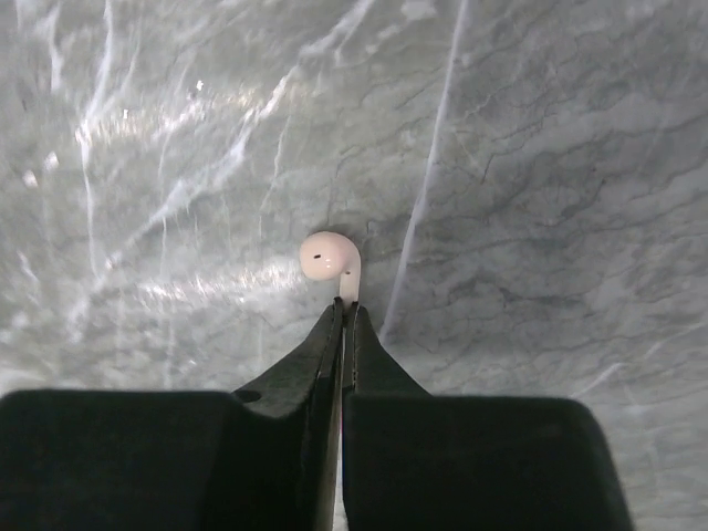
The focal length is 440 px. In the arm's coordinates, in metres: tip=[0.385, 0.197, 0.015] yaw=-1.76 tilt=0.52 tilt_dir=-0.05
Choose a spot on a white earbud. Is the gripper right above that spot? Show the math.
White earbud: at (330, 257)
Going straight down, the gripper lands at: (347, 313)
Error right in the picture ≈ -0.004 m
Error up in the picture ≈ 0.022 m
Picture right, in the arm's axes = (cos(yaw), sin(yaw)) = (cos(-1.76), sin(-1.76)) = (-0.188, -0.982)
Picture up, in the arm's axes = (-sin(yaw), cos(yaw)) = (0.982, -0.188)
Move = error right × picture right + error up × picture up = -0.004 × (-0.188, -0.982) + 0.022 × (0.982, -0.188) = (0.022, 0.000) m
New position = tip + move = (0.385, 0.197) + (0.022, 0.000) = (0.407, 0.197) m
Length of the move = √(0.022² + 0.000²) = 0.022 m
Lined up (within 0.02 m)? 0.022 ≥ 0.02, so no
